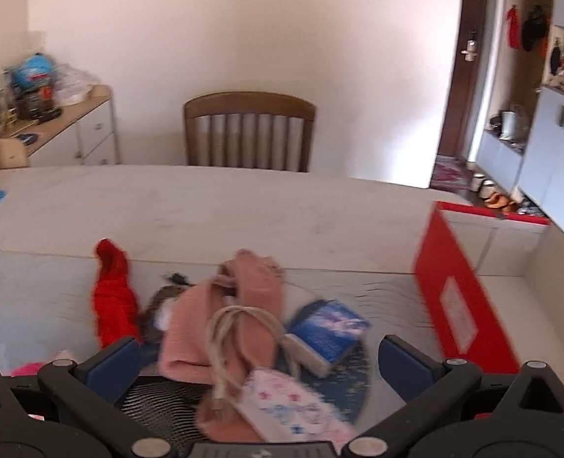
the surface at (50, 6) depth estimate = 106 cm
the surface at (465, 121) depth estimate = 289 cm
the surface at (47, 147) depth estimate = 82 cm
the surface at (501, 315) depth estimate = 41 cm
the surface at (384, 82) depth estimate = 125 cm
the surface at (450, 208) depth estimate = 44 cm
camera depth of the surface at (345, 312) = 37 cm
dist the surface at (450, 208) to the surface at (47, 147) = 93 cm
